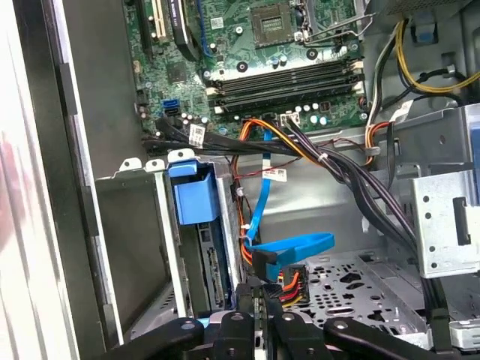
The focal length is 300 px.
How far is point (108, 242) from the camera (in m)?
0.225
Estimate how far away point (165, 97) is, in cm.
32.8
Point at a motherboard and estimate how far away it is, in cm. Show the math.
Location: (219, 63)
Opposite edges: (133, 68), (362, 68)
Size in the image = 362 - 133 = 229 px
Actual size: about 24.4 cm
Distance = focal length * actual size / size in the image = 300 * 24.4 / 229 = 32.0 cm
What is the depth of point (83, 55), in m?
0.225
